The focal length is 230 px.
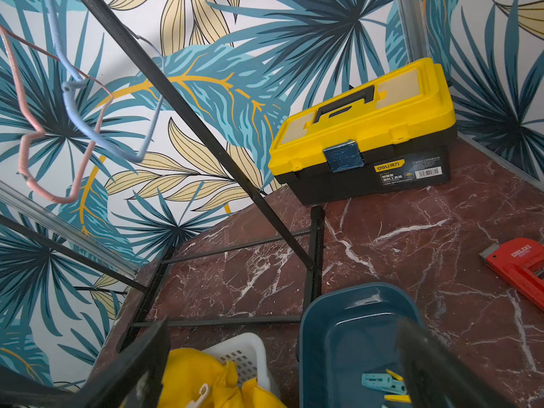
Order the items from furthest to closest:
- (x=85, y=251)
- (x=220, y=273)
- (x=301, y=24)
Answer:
(x=85, y=251) > (x=220, y=273) > (x=301, y=24)

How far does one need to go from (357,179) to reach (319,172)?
0.08m

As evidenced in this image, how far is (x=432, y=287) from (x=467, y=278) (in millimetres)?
46

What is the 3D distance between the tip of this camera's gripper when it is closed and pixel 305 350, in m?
0.28

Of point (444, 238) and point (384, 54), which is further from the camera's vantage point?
point (384, 54)

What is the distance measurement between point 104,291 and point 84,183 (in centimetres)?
38.8

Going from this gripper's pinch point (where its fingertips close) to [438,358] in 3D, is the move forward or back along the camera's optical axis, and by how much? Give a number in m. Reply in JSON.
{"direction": "back", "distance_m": 0.026}

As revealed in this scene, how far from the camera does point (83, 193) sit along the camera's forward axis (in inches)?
30.97

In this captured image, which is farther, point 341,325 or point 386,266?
point 386,266

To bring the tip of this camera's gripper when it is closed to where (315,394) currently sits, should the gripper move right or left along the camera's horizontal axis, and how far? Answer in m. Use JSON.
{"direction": "right", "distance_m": 0.053}

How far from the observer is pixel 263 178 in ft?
2.51

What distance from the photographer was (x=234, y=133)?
0.68m

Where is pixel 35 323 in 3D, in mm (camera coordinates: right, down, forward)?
(-687, 326, 703)

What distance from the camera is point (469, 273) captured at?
32.2 cm

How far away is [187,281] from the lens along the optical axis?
71.4cm

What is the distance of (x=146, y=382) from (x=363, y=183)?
1.587ft

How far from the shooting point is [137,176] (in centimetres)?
75.3

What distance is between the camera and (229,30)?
1.761ft

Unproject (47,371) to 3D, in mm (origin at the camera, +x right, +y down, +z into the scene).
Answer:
(-637, 443, 687)

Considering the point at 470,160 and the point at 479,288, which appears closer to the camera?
the point at 479,288

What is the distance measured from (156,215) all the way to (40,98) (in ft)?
1.36

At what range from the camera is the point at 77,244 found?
2.838ft

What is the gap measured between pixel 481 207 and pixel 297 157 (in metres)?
0.34

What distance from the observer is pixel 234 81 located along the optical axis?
1.961 feet

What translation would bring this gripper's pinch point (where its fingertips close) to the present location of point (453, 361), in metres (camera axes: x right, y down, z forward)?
(0.051, -0.005, -0.028)

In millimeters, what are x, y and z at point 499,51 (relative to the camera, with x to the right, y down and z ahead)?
(359, -223, 340)

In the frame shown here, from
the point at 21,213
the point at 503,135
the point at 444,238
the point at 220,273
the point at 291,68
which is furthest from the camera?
the point at 21,213
